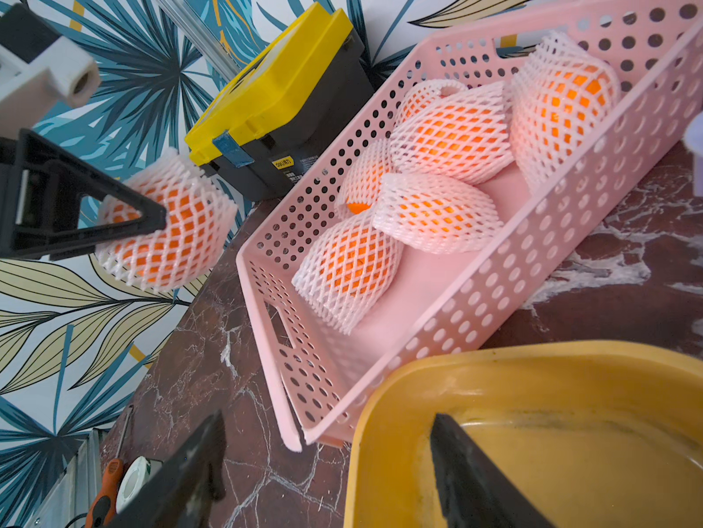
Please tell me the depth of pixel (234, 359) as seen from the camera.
That's 393 mm.

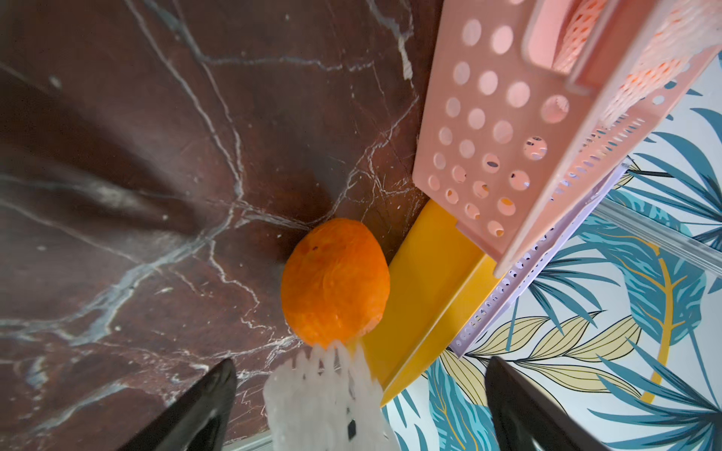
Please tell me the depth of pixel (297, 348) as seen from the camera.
That's 222 mm.

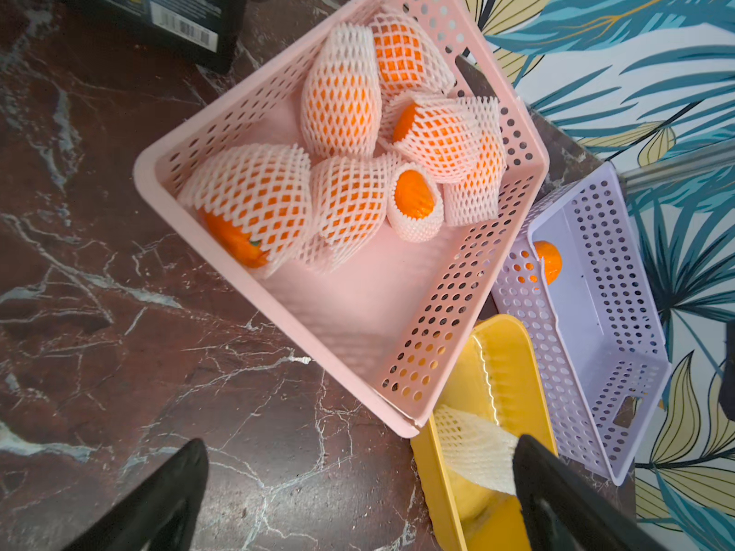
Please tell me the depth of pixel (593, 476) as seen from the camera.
That's 522 mm.

